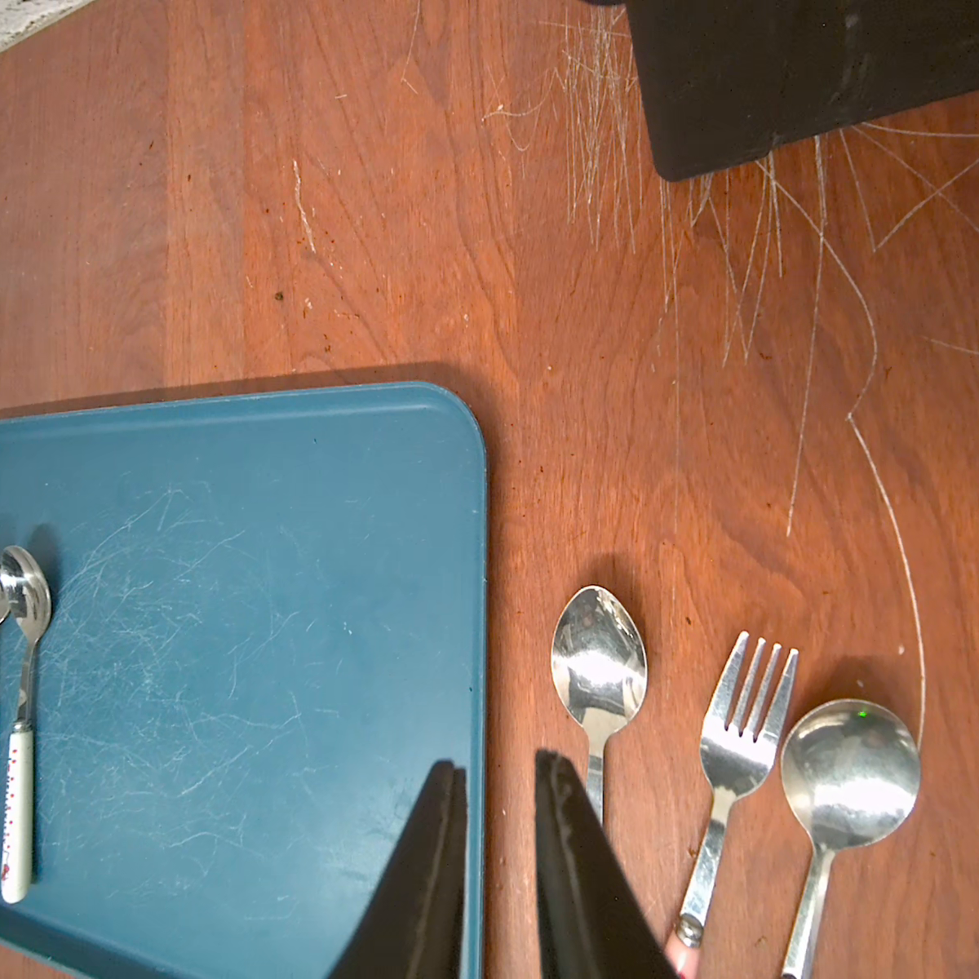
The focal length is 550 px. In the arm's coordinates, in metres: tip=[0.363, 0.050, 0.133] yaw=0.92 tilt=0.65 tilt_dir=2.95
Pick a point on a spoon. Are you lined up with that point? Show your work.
Spoon: pixel (599, 650)
Where the gripper would land if lowered vertically: (513, 796)
Gap right in the image ≈ -0.004 m
Gap up in the image ≈ 0.006 m
Image right, in the arm's axes = (cos(yaw), sin(yaw)) = (cos(0.92), sin(0.92)) = (0.606, 0.796)
Image up, in the arm's axes = (-sin(yaw), cos(yaw)) = (-0.796, 0.606)
Move = gap right × image right + gap up × image up = -0.004 × (0.606, 0.796) + 0.006 × (-0.796, 0.606) = (-0.007, 0.000) m
Target = tip + move = (0.363, 0.050) + (-0.007, 0.000) = (0.356, 0.050) m
Length of the move = √((-0.007)² + 0.000²) = 0.007 m
Lined up (within 0.02 m)? 0.007 < 0.02, so yes
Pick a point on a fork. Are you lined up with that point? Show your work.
Fork: pixel (740, 742)
Where the gripper would land if lowered vertically: (513, 796)
Gap right in the image ≈ 0.043 m
Gap up in the image ≈ -0.021 m, after correcting for the viewing angle (in raw pixels, the point is above the landing spot)
Image right, in the arm's axes = (cos(yaw), sin(yaw)) = (cos(0.92), sin(0.92)) = (0.606, 0.796)
Image up, in the arm's axes = (-sin(yaw), cos(yaw)) = (-0.796, 0.606)
Move = gap right × image right + gap up × image up = 0.043 × (0.606, 0.796) + (-0.021) × (-0.796, 0.606) = (0.043, 0.022) m
Target = tip + move = (0.363, 0.050) + (0.043, 0.022) = (0.406, 0.072) m
Length of the move = √(0.043² + 0.022²) = 0.048 m
Lined up (within 0.02 m)? 0.048 ≥ 0.02, so no
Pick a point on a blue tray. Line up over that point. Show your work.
Blue tray: pixel (256, 538)
Where the gripper would land if lowered vertically: (513, 796)
Gap right in the image ≈ -0.173 m
Gap up in the image ≈ 0.044 m
Image right, in the arm's axes = (cos(yaw), sin(yaw)) = (cos(0.92), sin(0.92)) = (0.606, 0.796)
Image up, in the arm's axes = (-sin(yaw), cos(yaw)) = (-0.796, 0.606)
Move = gap right × image right + gap up × image up = -0.173 × (0.606, 0.796) + 0.044 × (-0.796, 0.606) = (-0.140, -0.111) m
Target = tip + move = (0.363, 0.050) + (-0.140, -0.111) = (0.223, -0.061) m
Length of the move = √((-0.140)² + (-0.111)²) = 0.179 m
Lined up before the move (within 0.02 m)? 0.179 ≥ 0.02, so no
